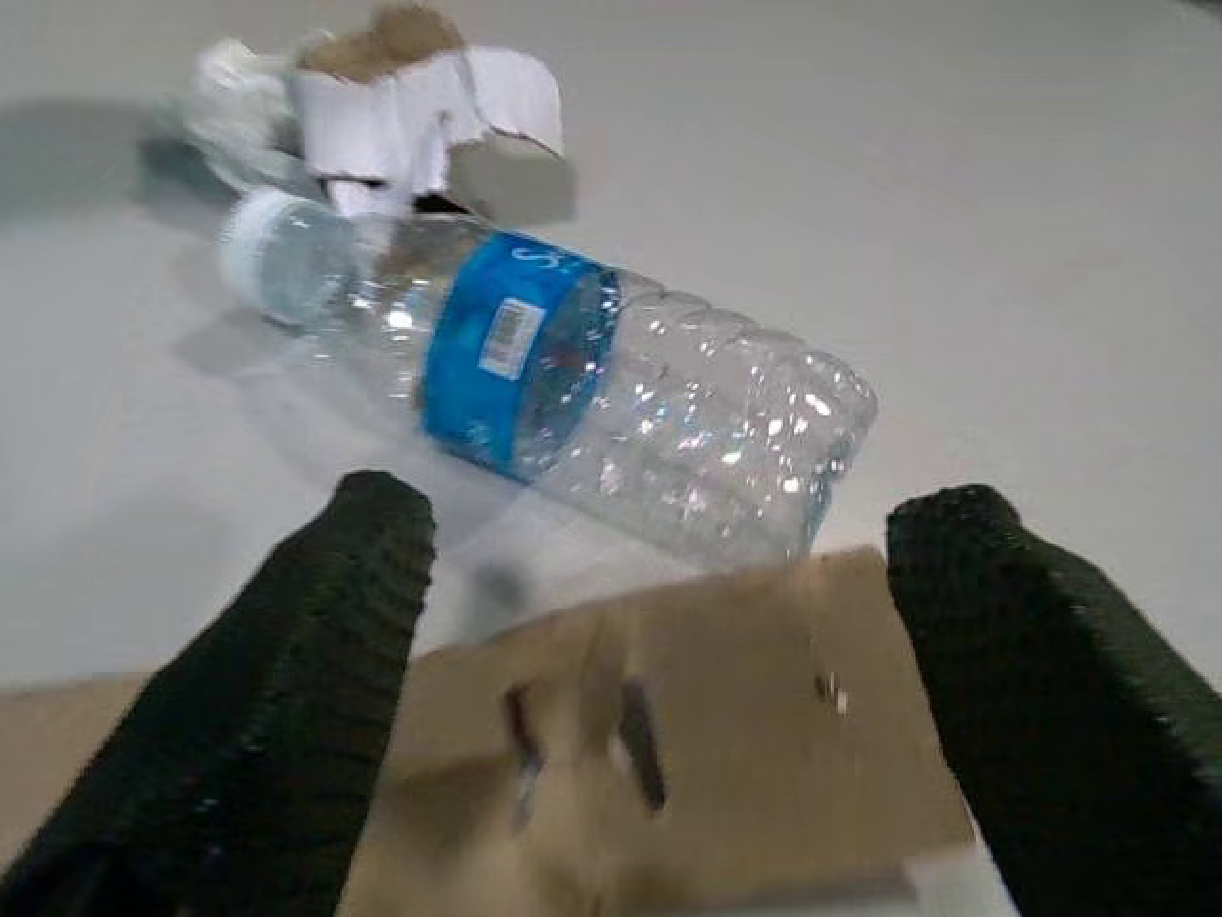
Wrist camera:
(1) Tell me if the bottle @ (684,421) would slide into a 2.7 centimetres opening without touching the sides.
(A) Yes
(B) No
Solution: (B) No
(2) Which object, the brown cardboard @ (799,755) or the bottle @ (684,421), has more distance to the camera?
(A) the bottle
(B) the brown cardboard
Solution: (A) the bottle
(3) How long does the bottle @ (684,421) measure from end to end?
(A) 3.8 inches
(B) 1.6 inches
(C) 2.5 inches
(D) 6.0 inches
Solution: (D) 6.0 inches
